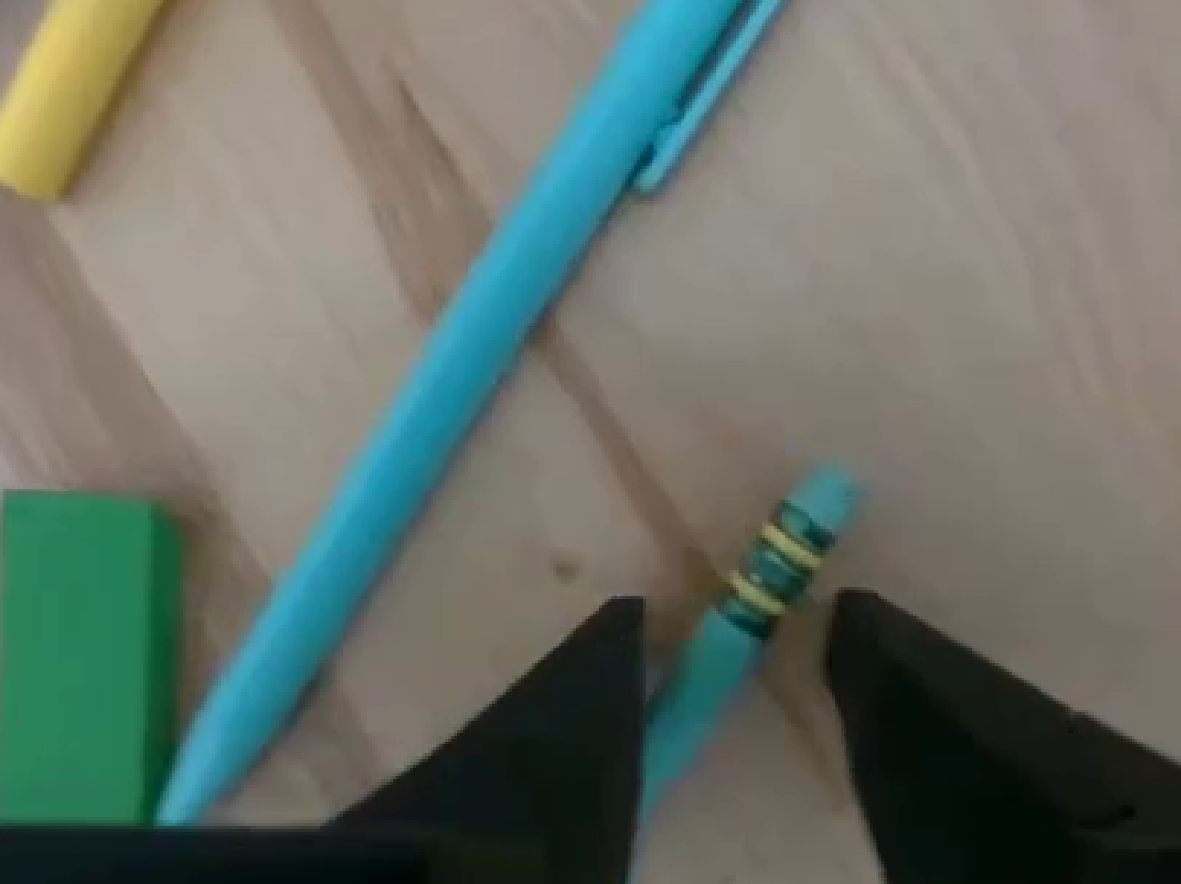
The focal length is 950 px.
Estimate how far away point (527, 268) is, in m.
0.102
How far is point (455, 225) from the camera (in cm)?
10.5
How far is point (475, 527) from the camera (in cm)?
10.8
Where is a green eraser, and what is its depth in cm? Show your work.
Position in the image: (85, 542)
Endpoints: (2, 656), (174, 662)
Size in the image = √((174 − 2)² + (662 − 656)²) = 172 px
Physical size ≈ 1.9 cm
Depth = focal length × physical size / size in the image = 950 × 1.9 / 172 = 10.5 cm
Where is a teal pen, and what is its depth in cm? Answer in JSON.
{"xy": [635, 120], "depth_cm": 10.1}
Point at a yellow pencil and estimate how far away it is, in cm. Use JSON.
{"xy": [100, 59], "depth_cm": 10.5}
